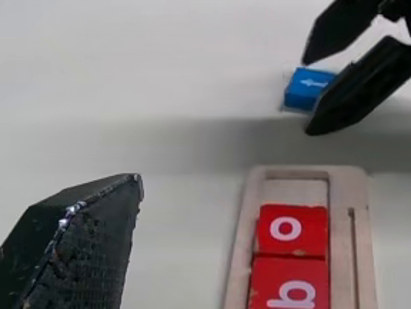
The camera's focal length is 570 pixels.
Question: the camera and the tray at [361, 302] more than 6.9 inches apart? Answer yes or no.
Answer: yes

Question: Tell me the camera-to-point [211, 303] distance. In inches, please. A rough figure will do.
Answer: 9

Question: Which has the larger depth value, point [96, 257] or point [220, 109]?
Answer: point [220, 109]

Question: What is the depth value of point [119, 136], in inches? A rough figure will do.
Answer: 13

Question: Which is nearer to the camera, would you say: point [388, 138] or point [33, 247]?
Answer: point [33, 247]

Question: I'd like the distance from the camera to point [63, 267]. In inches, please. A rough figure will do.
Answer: 3

